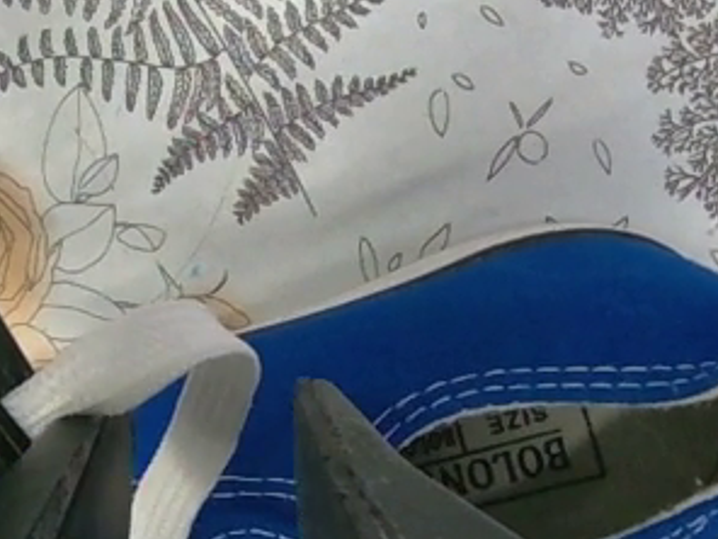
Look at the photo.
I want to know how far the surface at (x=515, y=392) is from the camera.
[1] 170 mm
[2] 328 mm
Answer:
[1] 170 mm
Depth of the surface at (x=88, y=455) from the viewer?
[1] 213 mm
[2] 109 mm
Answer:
[2] 109 mm
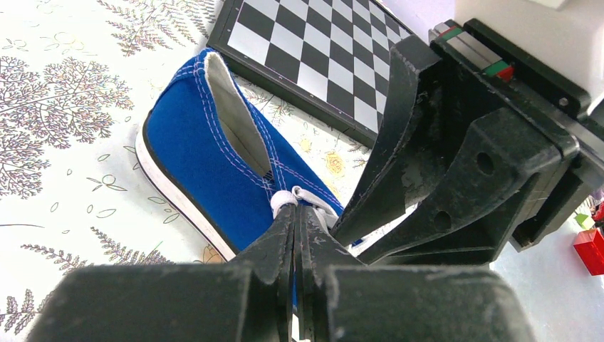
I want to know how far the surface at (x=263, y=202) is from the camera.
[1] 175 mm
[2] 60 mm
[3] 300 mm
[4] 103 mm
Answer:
[1] 175 mm
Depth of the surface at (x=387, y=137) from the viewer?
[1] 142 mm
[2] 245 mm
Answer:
[1] 142 mm
